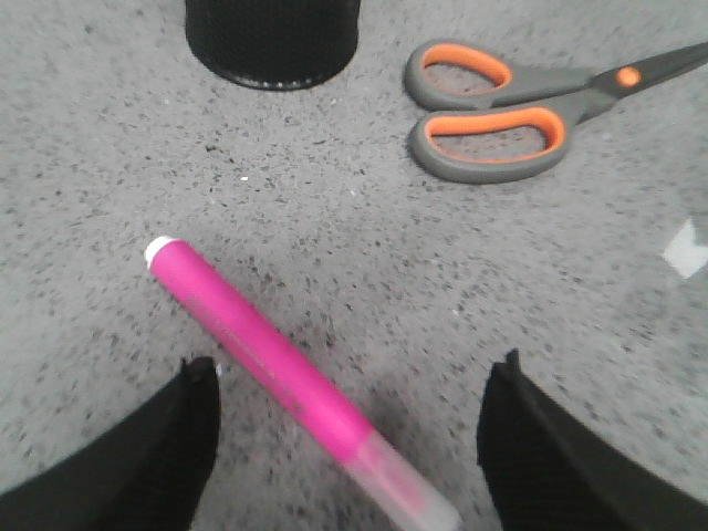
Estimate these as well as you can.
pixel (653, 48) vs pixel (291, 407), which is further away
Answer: Looks like pixel (653, 48).
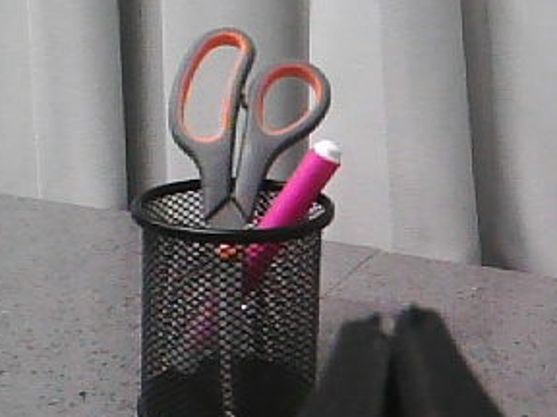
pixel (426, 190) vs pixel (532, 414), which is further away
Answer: Looks like pixel (426, 190).
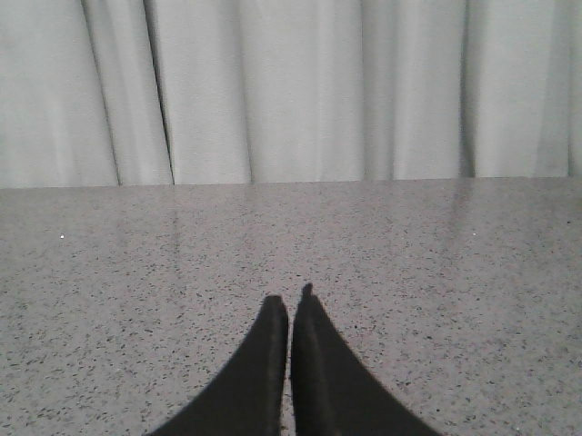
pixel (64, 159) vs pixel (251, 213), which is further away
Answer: Looks like pixel (64, 159).
